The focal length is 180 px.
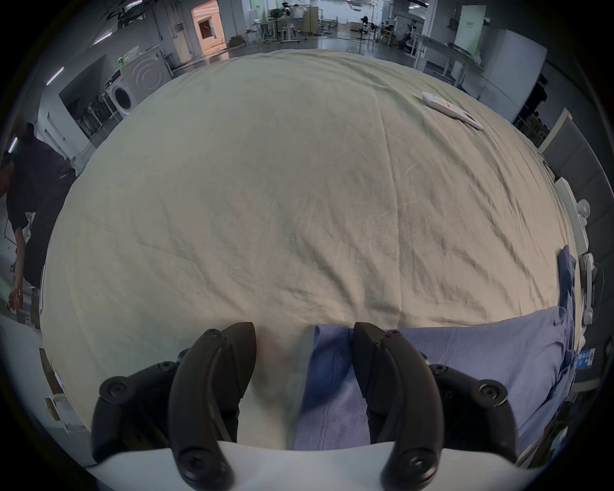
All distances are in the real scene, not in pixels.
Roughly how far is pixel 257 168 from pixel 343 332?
146 mm

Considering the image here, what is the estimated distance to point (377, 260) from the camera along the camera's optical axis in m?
0.12

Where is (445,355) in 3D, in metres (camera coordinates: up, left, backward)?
(-0.078, -0.098, -0.088)

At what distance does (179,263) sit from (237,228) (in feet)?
0.18

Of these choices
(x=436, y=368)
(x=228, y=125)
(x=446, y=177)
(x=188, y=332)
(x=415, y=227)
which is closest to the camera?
(x=436, y=368)

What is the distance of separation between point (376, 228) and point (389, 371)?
9.3cm

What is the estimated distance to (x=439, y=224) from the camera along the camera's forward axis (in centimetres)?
12.5

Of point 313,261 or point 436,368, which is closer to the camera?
point 436,368

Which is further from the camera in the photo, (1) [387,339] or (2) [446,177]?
(2) [446,177]

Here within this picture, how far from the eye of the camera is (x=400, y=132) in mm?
169

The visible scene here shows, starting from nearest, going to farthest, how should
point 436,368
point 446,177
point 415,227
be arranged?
point 436,368 → point 415,227 → point 446,177

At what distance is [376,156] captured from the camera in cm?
15.1

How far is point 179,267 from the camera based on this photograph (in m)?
0.12

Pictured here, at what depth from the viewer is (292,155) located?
15.2cm

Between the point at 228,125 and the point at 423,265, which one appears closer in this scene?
the point at 423,265

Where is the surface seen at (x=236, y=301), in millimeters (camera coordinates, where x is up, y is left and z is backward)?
(-35, 45, -108)

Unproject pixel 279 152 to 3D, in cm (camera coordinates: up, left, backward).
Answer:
(8.8, 2.6, -15.5)

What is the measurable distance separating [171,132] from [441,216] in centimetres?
36.9

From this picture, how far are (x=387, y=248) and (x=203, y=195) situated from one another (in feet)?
0.51

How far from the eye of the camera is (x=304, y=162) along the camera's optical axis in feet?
0.49

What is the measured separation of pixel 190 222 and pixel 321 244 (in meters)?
0.11

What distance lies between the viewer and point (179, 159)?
16.3 cm

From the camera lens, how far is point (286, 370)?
0.302 ft
